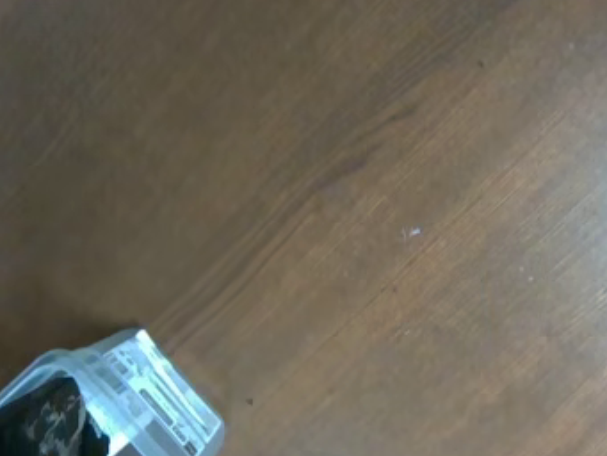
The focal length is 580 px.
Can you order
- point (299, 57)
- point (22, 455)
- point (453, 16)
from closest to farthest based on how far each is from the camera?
point (22, 455) → point (453, 16) → point (299, 57)

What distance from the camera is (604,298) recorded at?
1.248 ft

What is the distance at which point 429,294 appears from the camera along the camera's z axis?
40.6 centimetres

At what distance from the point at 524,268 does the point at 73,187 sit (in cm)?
33.7

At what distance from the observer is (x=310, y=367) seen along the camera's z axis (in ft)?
1.418

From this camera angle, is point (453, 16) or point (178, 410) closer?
point (453, 16)

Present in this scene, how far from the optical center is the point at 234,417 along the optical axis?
1.478 feet

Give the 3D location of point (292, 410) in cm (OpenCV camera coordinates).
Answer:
(-0.7, 13.6, 44.0)

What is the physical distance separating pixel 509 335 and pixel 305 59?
24.2 cm

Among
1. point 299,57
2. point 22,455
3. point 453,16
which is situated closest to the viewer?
point 22,455

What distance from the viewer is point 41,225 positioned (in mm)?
464

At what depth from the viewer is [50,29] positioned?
44.2cm

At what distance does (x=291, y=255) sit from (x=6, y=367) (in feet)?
0.825

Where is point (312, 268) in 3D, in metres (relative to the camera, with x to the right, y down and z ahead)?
(0.007, 0.029, 0.422)

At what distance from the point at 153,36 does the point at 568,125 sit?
300 millimetres

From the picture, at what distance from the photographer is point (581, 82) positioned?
36.5 centimetres

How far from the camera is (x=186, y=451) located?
1.275 feet

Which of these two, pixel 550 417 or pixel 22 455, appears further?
pixel 550 417

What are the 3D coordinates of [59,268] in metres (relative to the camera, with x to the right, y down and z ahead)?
(-0.186, 0.030, 0.466)

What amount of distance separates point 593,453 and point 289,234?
266mm

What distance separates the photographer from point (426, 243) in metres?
0.402

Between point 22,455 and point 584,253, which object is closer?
point 22,455

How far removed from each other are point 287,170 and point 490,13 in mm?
177
